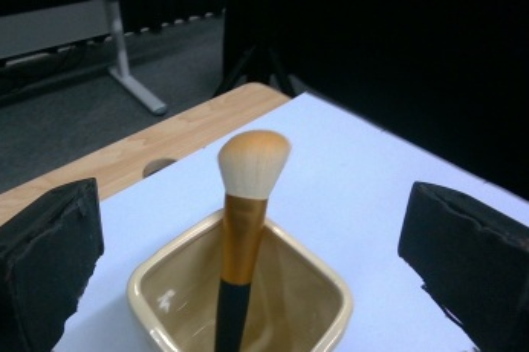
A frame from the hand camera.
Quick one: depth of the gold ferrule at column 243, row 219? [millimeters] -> Estimated at 163 mm.
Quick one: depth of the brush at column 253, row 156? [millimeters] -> Estimated at 153 mm.
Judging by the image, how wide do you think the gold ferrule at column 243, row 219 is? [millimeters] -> Looks like 20 mm.
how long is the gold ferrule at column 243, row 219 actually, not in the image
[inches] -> Around 1.7 in long.
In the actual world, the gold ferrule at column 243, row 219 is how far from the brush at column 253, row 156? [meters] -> It's about 0.032 m.
